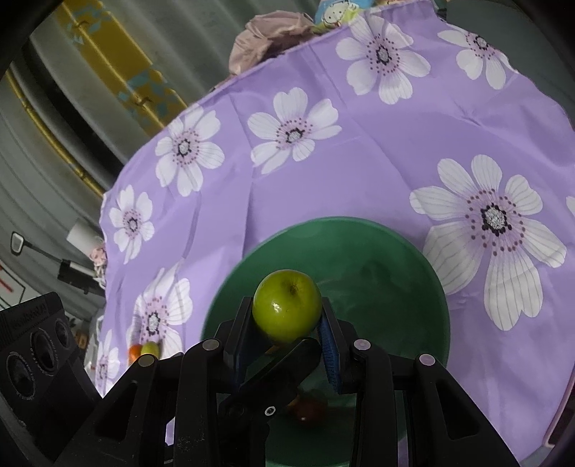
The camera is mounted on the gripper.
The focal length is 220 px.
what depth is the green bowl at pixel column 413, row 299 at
16.2 cm
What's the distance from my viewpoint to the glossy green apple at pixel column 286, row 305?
9.2 cm
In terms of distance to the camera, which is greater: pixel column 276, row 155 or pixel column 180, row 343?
Pixel column 276, row 155
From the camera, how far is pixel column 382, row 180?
29.5 cm
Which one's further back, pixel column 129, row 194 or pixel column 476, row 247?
Pixel column 129, row 194
